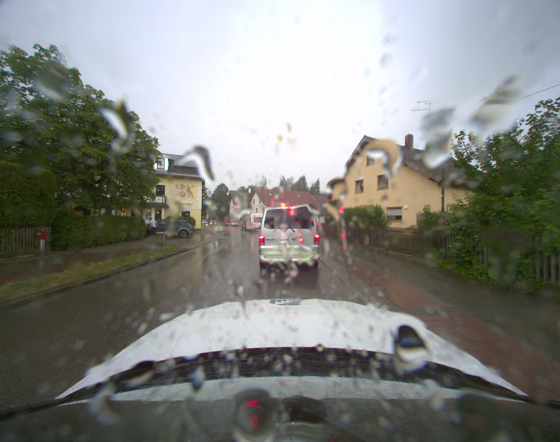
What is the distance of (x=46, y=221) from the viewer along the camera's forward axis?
839 centimetres

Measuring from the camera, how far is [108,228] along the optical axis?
11.6 m

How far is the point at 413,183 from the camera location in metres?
14.6

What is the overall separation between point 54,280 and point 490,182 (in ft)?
35.9

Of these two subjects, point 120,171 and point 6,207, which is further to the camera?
point 120,171

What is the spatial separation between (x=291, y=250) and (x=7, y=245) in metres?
9.78

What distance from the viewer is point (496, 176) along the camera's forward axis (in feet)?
15.6

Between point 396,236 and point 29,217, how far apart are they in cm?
1403

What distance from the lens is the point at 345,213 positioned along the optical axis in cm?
1389

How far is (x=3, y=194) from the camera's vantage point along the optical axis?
6933mm

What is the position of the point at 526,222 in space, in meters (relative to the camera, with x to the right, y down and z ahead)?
(4.94, 0.06, 4.26)

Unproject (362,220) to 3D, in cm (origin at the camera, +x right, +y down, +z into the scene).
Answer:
(438, 7, 1171)

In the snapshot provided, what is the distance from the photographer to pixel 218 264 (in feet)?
24.9

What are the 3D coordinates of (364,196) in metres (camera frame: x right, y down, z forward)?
(7.18, -2.07, 18.59)

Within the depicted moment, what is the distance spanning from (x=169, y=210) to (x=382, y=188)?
2315 centimetres

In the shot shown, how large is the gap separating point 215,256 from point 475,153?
30.2 feet

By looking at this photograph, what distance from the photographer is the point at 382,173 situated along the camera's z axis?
16.9 metres

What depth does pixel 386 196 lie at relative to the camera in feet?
54.3

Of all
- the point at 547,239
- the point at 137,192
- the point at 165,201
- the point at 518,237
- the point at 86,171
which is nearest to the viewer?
the point at 547,239

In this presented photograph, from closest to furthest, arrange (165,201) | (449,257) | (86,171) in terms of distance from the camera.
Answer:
(449,257) → (86,171) → (165,201)

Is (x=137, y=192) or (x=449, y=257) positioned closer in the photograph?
(x=449, y=257)

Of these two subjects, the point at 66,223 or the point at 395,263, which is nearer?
the point at 395,263

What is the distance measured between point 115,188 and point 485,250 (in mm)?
16177
